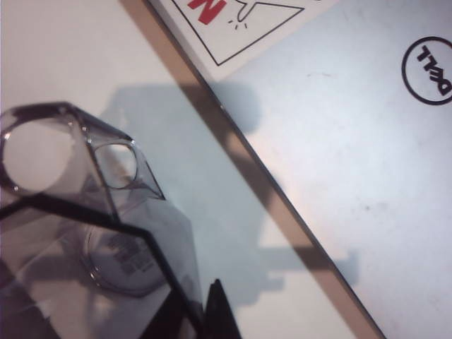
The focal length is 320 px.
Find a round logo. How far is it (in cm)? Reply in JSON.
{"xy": [427, 59], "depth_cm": 18.7}
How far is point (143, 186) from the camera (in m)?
0.188
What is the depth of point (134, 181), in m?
0.188
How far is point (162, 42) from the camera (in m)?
0.194
